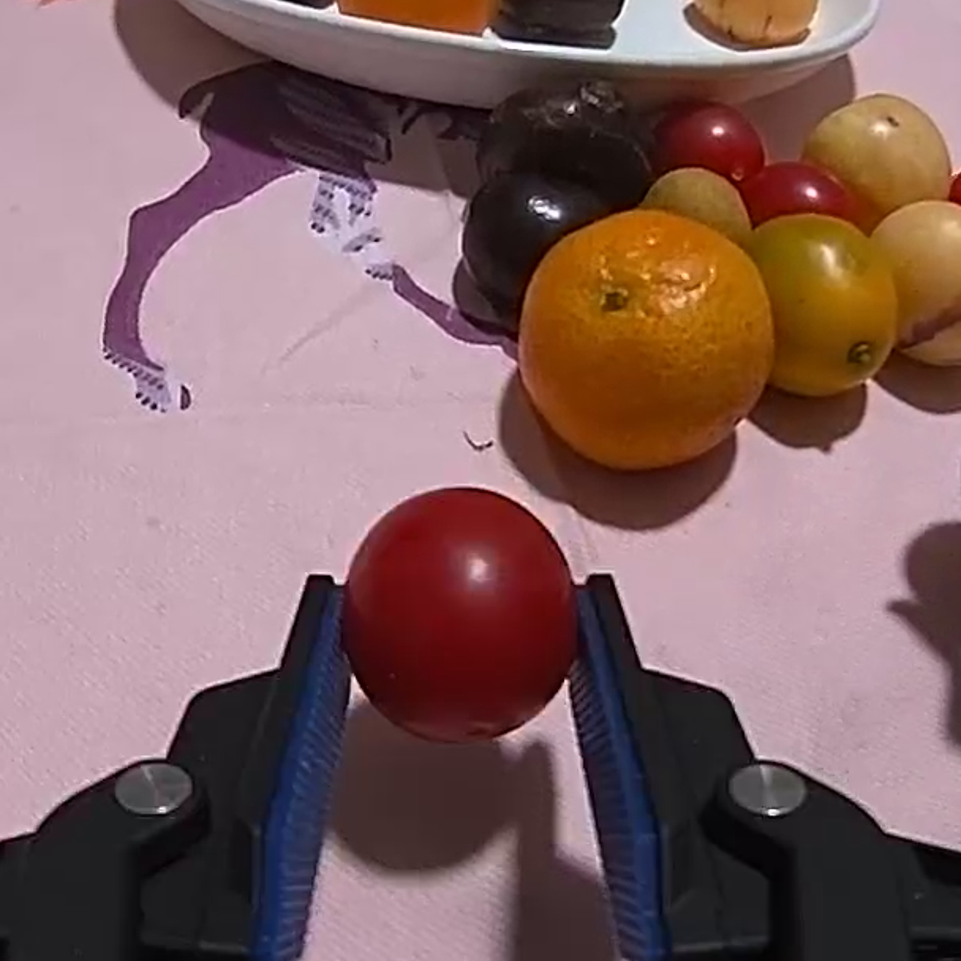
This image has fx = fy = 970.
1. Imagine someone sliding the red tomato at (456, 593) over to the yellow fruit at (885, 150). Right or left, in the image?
right
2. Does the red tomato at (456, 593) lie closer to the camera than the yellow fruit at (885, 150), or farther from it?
closer
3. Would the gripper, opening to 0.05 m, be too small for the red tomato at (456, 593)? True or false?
false
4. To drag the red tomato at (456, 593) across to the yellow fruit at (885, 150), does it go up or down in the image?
up
